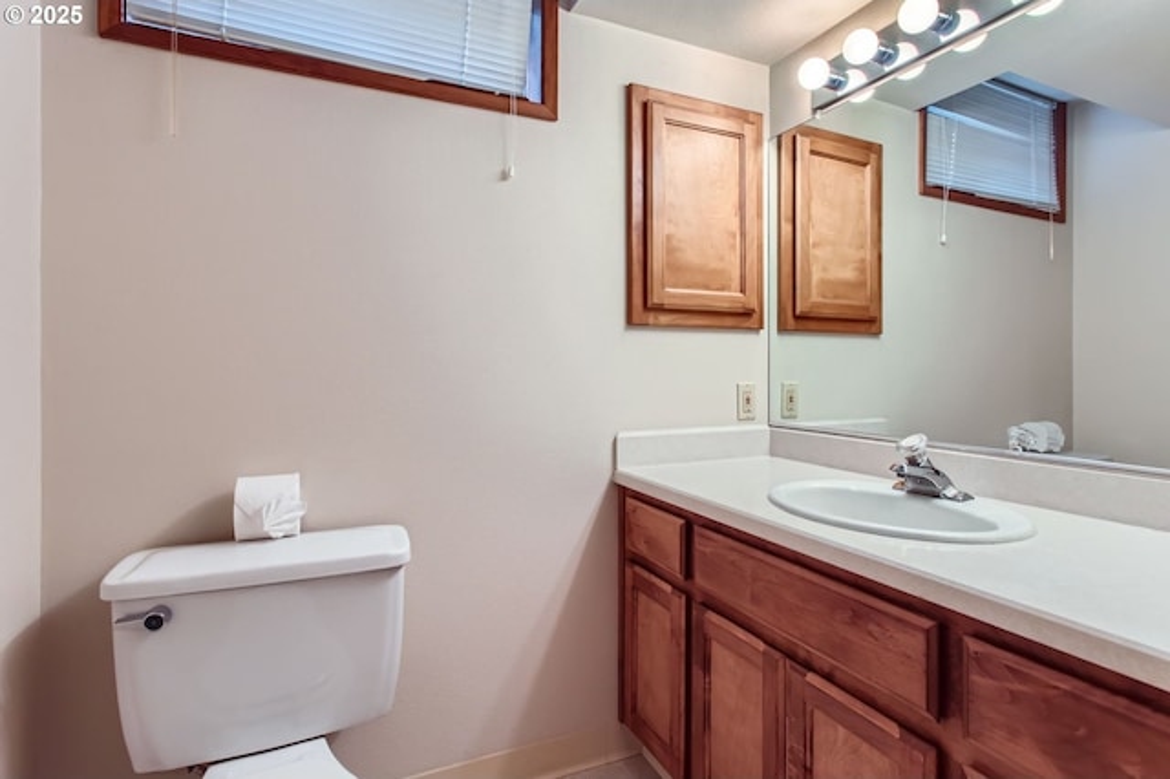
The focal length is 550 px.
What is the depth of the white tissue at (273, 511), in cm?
118.8
